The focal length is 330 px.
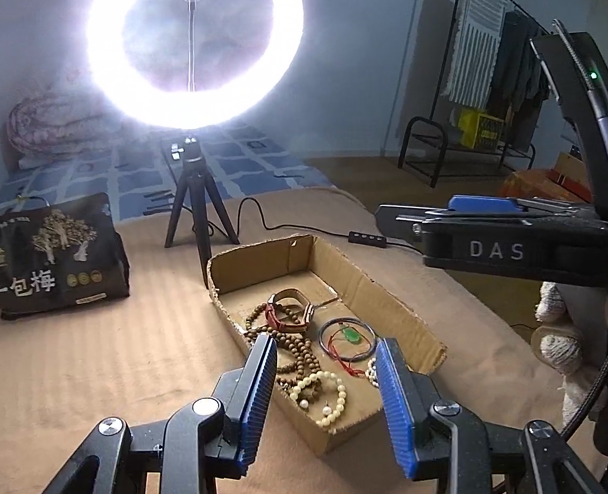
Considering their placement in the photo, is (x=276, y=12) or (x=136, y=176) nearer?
(x=276, y=12)

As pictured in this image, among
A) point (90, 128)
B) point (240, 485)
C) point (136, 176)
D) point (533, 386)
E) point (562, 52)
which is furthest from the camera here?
point (90, 128)

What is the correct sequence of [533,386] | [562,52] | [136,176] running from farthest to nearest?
[136,176]
[533,386]
[562,52]

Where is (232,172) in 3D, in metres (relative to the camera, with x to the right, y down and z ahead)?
(-0.194, -0.201, 0.844)

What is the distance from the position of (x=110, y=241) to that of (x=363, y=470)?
0.387 m

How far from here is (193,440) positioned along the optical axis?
0.197ft

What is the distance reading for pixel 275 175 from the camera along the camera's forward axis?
846 mm

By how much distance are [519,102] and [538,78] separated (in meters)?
0.299

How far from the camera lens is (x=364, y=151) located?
2181 millimetres

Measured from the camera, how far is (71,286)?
351 mm

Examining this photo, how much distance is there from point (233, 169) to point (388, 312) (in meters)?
0.648

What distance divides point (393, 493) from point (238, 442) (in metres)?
0.260

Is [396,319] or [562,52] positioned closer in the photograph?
[562,52]

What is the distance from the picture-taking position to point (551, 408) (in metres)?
0.295

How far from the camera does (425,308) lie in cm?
45.0

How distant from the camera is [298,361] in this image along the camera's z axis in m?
0.333

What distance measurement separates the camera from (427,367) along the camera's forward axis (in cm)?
32.6

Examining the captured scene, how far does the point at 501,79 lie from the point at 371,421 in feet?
7.815

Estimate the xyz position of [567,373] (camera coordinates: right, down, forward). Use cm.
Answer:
(13.0, 6.1, 11.1)

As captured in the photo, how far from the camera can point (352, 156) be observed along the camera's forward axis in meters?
2.149

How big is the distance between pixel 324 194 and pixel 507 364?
533 millimetres

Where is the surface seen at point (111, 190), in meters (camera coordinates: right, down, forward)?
(-0.480, -0.145, 0.697)

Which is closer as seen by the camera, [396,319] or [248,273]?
[396,319]
